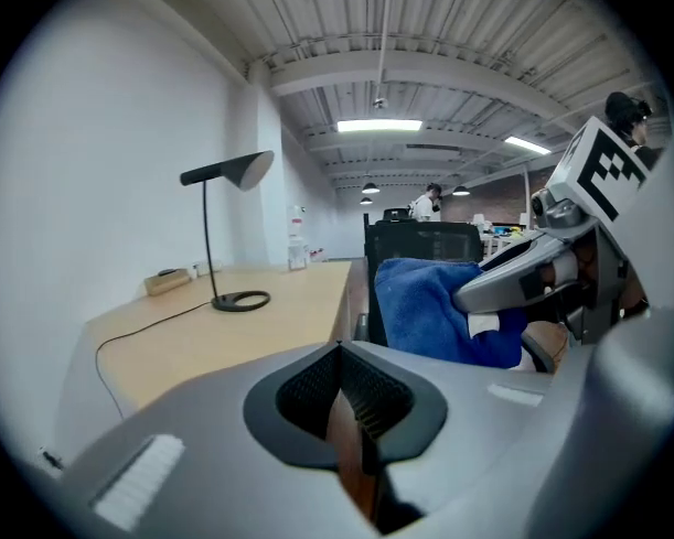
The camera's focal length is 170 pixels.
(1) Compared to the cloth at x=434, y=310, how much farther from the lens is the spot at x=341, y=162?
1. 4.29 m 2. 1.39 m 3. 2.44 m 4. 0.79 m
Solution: 1.
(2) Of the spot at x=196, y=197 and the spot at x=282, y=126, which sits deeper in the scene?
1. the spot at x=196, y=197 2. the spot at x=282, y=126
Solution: 2.
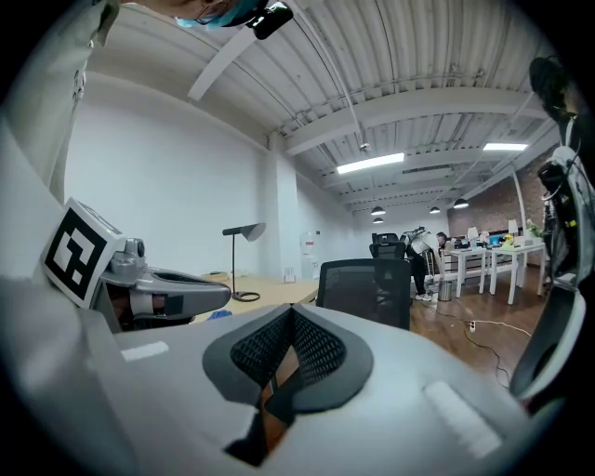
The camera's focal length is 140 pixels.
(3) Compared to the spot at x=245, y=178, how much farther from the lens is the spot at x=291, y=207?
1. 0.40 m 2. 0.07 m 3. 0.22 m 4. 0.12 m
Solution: 1.
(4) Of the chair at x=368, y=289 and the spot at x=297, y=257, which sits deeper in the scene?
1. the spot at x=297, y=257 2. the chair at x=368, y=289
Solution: 1.
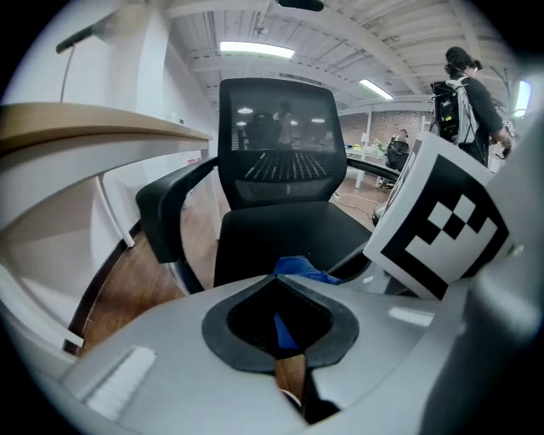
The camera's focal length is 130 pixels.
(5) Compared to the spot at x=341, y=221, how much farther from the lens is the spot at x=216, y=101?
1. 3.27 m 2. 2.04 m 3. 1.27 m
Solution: 1.
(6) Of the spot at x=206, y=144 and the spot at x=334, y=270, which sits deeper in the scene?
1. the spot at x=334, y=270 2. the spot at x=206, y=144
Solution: 2.
